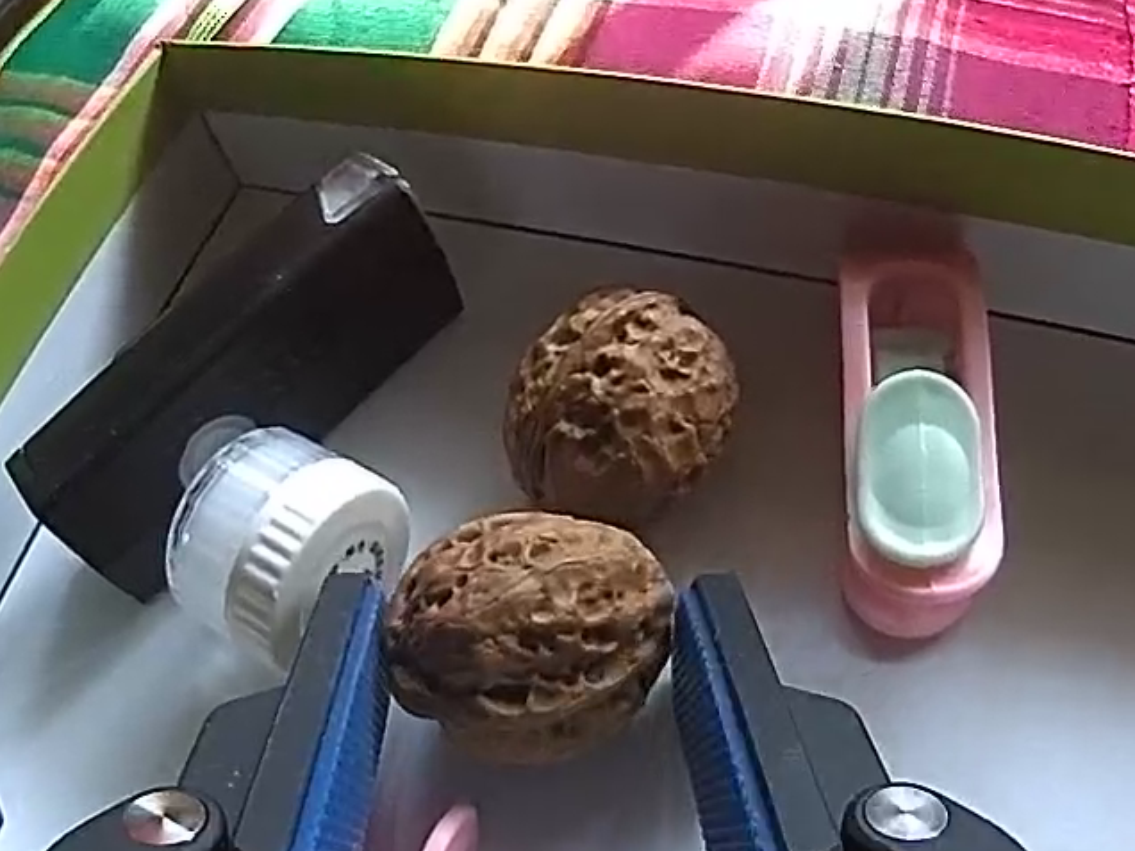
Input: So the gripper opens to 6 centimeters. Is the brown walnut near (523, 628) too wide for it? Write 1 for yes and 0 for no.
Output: 0
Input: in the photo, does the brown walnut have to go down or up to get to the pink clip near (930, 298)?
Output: up
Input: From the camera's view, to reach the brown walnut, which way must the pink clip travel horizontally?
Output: left
